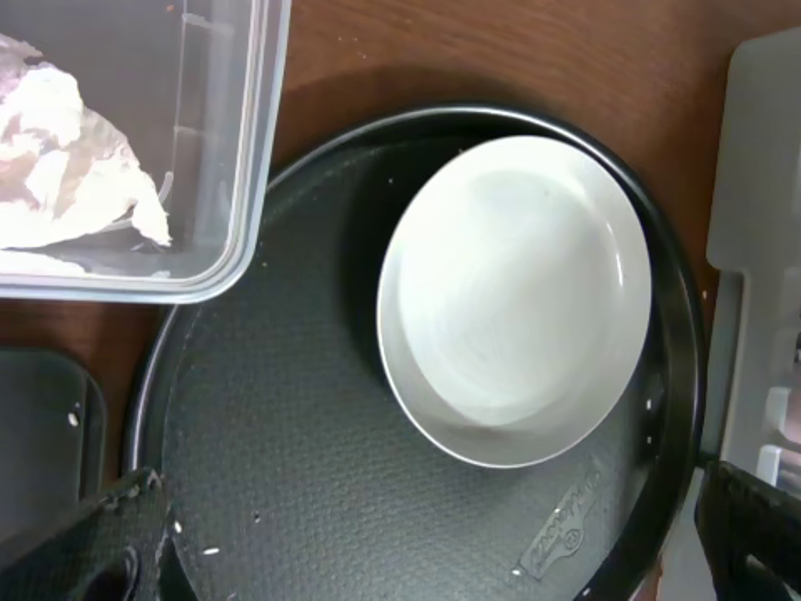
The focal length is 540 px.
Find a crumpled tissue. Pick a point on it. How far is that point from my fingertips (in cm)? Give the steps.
Where the fingertips would meet: at (431, 495), depth ~ 9.5 cm
Crumpled tissue: at (27, 142), depth ~ 16.7 cm
Ahead = object depth - fingertip depth = 16.7 - 9.5 = 7.2 cm
Right of the fingertips ~ -12.7 cm
Down from the fingertips ~ -8.4 cm
Straight-line distance = sqrt(ahead**2 + right**2 + down**2) = sqrt(7.2**2 + (-12.7)**2 + (-8.4)**2) = 16.8 cm
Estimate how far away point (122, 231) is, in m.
0.218
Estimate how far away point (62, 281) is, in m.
0.149
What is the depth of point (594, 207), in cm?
34.4
